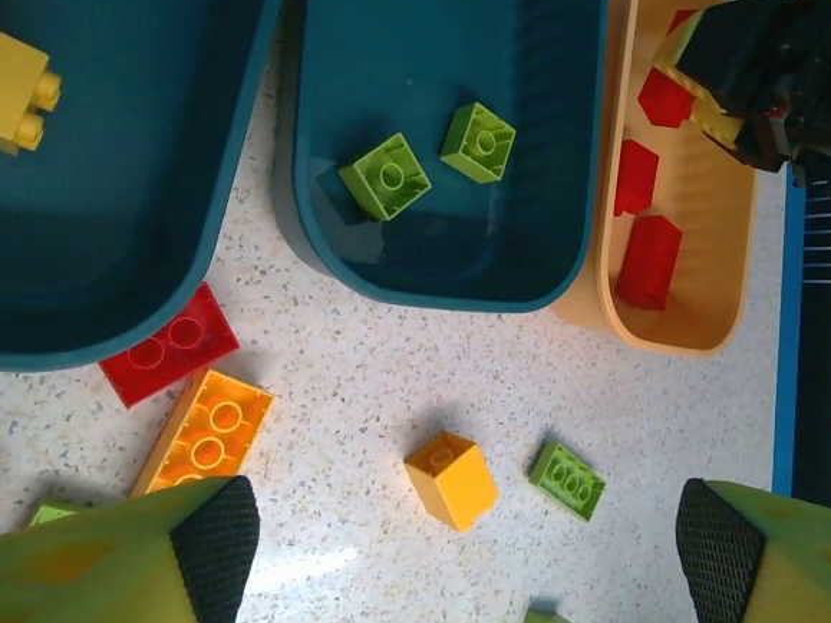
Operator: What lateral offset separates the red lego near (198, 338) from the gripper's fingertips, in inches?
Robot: left 4.3 inches
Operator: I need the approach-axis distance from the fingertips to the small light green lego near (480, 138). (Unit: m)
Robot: approximately 0.255 metres
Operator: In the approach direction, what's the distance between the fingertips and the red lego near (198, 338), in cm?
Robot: approximately 12.7 centimetres
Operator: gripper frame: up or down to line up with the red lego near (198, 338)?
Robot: down
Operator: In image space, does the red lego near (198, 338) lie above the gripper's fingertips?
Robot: yes
